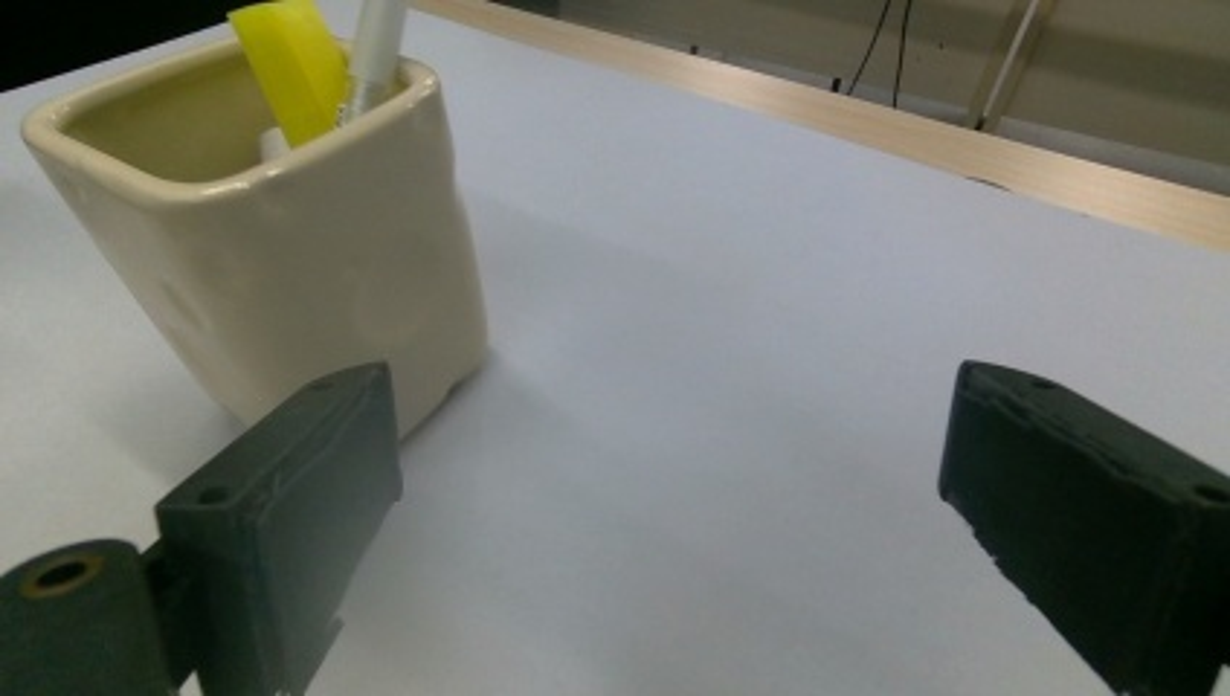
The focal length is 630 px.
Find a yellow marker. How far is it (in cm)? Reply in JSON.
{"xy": [297, 59], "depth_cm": 16.9}
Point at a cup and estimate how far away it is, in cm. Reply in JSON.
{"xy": [291, 262], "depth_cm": 14.2}
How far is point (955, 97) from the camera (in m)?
1.294
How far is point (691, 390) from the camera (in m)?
0.229
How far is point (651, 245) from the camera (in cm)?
28.9
